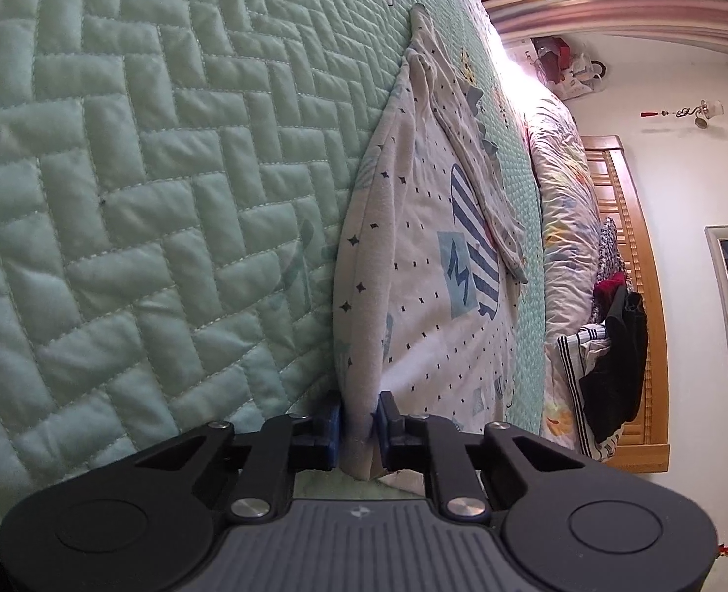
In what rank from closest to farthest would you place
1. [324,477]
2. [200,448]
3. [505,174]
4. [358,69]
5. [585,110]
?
[200,448] < [324,477] < [358,69] < [505,174] < [585,110]

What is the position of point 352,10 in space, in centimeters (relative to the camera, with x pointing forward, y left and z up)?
(19.0, 0.7, 19.0)

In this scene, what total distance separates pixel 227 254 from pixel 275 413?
5.9 cm

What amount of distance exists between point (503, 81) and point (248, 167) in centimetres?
123.4

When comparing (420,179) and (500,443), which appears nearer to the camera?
(500,443)

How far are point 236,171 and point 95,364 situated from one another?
0.08 m

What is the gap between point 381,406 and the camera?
125 mm

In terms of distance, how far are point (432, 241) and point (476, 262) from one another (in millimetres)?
101

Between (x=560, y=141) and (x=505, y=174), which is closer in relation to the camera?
(x=505, y=174)

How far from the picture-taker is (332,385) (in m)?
0.15

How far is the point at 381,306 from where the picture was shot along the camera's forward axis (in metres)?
0.15

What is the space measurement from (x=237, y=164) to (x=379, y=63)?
154 mm

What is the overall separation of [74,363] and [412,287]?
0.589ft

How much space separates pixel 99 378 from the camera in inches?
2.85

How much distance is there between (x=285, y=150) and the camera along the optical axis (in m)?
0.14

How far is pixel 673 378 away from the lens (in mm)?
1170

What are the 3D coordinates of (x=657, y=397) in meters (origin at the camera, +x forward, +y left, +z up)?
(1.078, -1.177, -0.387)

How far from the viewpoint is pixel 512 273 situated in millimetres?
461

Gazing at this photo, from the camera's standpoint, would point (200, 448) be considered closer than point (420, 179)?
Yes

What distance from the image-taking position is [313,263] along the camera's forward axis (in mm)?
149

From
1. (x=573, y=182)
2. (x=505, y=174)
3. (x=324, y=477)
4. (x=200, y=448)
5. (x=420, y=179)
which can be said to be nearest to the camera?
(x=200, y=448)

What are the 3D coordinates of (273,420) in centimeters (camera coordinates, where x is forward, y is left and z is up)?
(10.0, 2.6, -3.5)

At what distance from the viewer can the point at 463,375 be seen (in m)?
0.28
